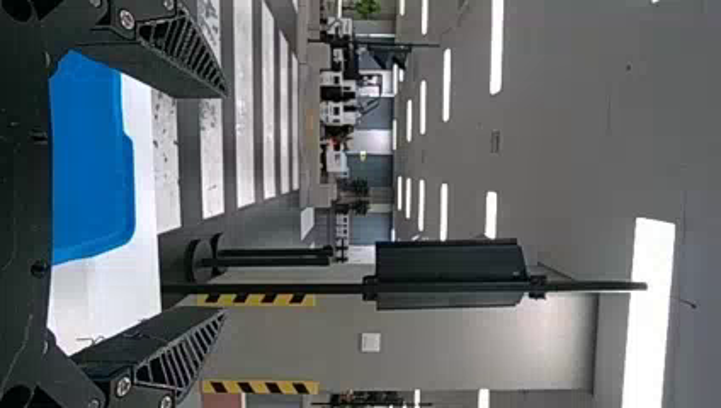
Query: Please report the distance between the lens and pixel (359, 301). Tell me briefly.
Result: Depth: 246 centimetres.
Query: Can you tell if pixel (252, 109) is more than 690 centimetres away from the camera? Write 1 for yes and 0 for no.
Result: 0
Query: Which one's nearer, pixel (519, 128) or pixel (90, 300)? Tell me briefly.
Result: pixel (90, 300)
